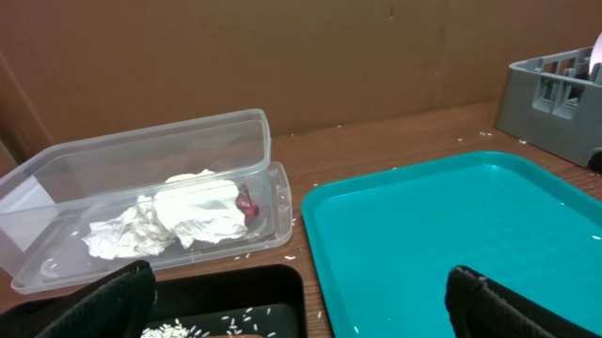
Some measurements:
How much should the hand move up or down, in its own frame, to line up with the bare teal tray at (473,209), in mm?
124 mm down
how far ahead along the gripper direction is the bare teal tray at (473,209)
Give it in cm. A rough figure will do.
23 cm
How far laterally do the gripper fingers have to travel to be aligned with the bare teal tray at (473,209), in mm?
198 mm to the right
